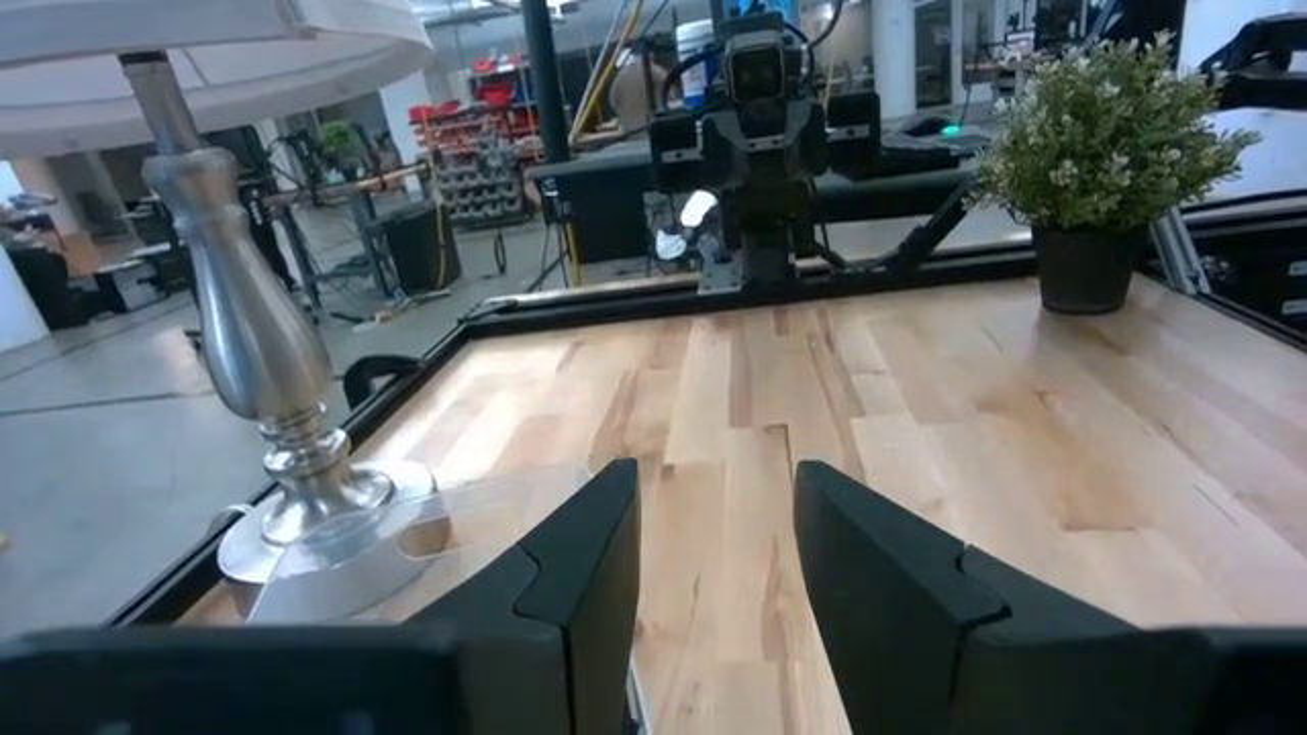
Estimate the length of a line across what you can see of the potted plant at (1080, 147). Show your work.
Physical size ~ 14.2 cm
Endpoints: (1022, 96), (1159, 216)
Size in pixels = sqrt((1159 - 1022)**2 + (216 - 96)**2) = 182 px
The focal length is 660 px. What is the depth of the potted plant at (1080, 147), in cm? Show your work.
Distance = focal length * physical size / size in pixels = 660 * 14.2 / 182 = 51.5 cm
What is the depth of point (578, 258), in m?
1.280
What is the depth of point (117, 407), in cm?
286.4
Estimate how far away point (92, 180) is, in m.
4.043
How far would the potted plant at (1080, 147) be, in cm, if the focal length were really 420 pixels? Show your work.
Distance = focal length * physical size / size in pixels = 420 * 14.2 / 182 = 32.8 cm
